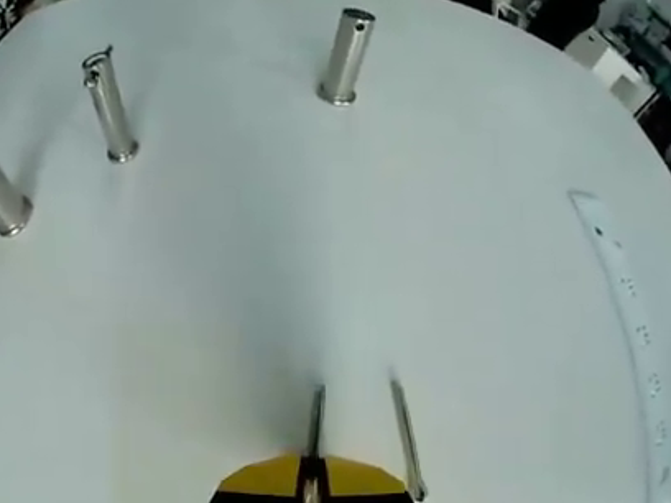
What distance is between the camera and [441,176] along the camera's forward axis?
0.674ft

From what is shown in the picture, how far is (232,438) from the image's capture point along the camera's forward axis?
11.0cm

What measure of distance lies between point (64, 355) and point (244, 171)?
0.122m

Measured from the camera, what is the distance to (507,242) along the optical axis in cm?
19.4

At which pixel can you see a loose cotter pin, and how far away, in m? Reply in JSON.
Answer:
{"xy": [314, 424], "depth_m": 0.120}

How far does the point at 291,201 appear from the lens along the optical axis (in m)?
0.168

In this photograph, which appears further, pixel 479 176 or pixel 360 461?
pixel 479 176

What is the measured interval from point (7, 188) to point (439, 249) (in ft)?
0.729

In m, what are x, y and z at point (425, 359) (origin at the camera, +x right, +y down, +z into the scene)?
(0.040, 0.046, 0.145)

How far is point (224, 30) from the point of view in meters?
0.251

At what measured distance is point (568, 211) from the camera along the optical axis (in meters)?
0.235

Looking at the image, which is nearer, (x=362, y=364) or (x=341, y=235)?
(x=362, y=364)

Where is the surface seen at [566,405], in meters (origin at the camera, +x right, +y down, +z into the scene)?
(0.135, 0.079, 0.152)

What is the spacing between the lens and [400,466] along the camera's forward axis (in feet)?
0.392

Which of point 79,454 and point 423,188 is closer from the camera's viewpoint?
point 79,454

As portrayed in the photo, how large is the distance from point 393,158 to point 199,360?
0.502ft

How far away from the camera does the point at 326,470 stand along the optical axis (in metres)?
0.089

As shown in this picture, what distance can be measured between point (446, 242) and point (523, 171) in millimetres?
121
